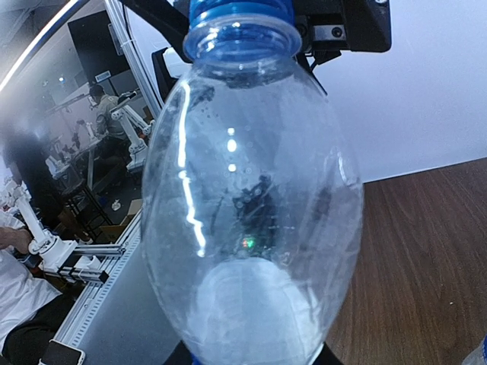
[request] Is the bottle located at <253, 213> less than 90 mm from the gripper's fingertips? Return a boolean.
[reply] True
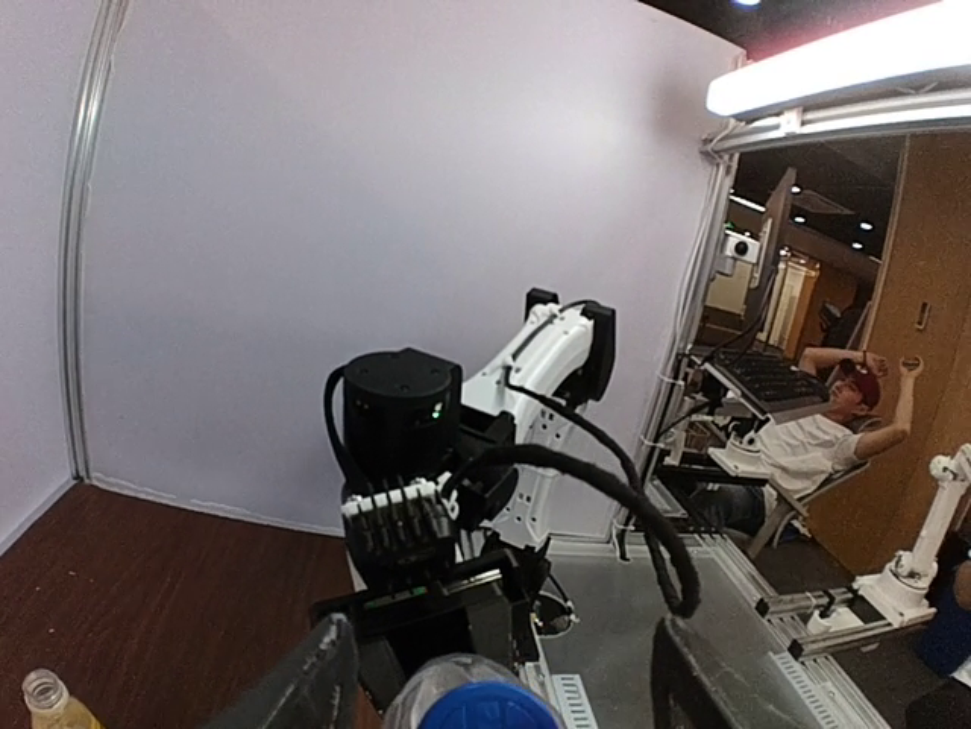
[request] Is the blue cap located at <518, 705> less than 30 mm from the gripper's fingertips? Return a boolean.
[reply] True
